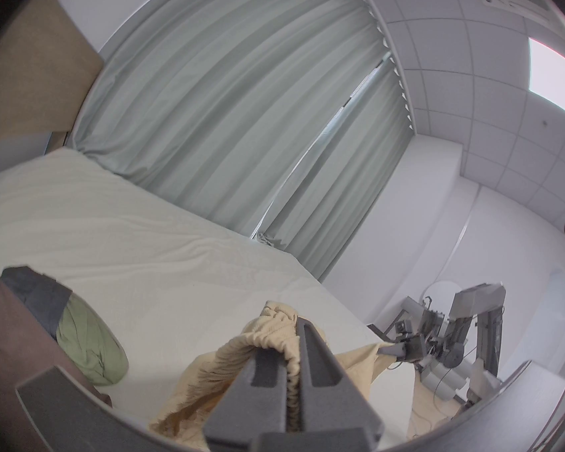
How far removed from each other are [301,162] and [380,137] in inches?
45.58

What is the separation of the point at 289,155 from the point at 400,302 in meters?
2.43

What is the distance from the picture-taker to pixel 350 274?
214.3cm

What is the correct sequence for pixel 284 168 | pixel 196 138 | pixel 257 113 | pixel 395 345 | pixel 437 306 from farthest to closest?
pixel 437 306
pixel 284 168
pixel 257 113
pixel 196 138
pixel 395 345

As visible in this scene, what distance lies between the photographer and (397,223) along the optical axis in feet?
6.48

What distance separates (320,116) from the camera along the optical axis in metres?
1.25

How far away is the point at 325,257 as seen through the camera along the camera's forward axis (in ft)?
6.94

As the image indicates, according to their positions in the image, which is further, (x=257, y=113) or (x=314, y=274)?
(x=314, y=274)

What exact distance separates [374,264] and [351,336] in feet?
4.94

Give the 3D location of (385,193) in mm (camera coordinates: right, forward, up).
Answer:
(1434, 2170, 468)

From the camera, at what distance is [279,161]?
1.26m

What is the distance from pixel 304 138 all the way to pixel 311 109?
0.791 ft

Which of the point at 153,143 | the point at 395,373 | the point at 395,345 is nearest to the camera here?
the point at 395,345

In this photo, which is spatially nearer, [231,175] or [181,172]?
[181,172]

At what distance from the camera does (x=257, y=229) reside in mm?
1461

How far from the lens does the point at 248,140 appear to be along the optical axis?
1.06 m

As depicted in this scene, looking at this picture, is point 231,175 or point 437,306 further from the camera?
point 437,306

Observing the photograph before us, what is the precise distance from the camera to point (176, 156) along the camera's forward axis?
91.1cm

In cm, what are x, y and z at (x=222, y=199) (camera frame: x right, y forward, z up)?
(-42.3, 117.7, 18.5)

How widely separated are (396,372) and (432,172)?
2452mm

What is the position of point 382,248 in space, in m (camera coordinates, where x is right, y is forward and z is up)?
(1.295, 2.016, -0.286)

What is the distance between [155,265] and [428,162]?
9.971 ft

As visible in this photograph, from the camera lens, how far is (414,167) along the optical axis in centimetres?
200.7
